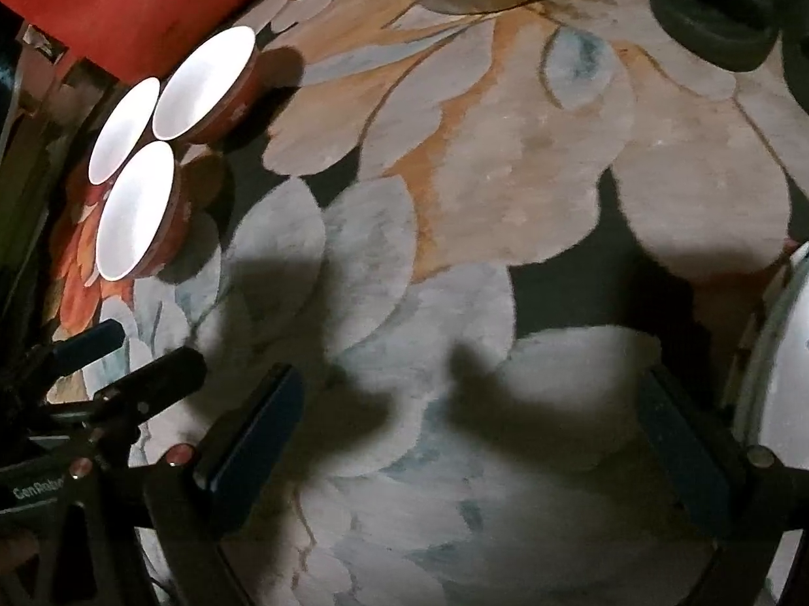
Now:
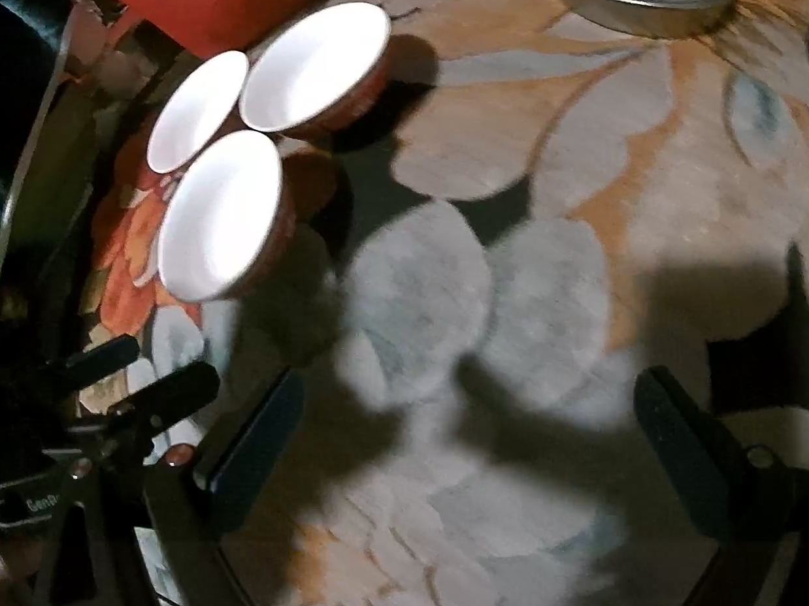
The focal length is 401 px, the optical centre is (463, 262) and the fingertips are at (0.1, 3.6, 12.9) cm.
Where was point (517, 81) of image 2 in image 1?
[358, 73]
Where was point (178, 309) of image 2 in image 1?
[117, 298]
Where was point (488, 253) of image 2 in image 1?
[324, 213]
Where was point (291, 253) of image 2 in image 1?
[191, 236]
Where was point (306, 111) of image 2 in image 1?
[194, 120]
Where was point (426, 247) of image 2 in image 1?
[281, 216]
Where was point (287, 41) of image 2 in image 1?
[186, 66]
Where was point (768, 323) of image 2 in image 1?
[575, 245]
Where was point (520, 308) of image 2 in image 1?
[345, 253]
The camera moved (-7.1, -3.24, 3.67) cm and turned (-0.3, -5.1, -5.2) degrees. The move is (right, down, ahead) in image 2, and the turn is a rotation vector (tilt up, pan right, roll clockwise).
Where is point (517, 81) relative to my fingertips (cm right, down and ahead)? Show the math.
Same point in image 1: (358, 73)
Lens distortion: too large to triangulate
Estimated depth ≈ 22.5 cm
Right of the camera ≈ 3.3 cm
Down from the camera ≈ -11.0 cm
Offset = (right, down, depth) - fingertips = (3.3, -11.0, 22.5) - (0.1, 3.6, 12.9) = (3.2, -14.6, 9.6) cm
Would closing now pinch that exact spot? no
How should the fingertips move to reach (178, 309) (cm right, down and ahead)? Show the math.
Same point in image 1: (117, 298)
Lens distortion: too large to triangulate
Estimated depth ≈ 24.8 cm
Right of the camera ≈ -21.7 cm
Down from the camera ≈ 3.6 cm
Offset = (right, down, depth) - fingertips = (-21.7, 3.6, 24.8) - (0.1, 3.6, 12.9) = (-21.8, 0.0, 11.9) cm
Would closing now pinch that exact spot? no
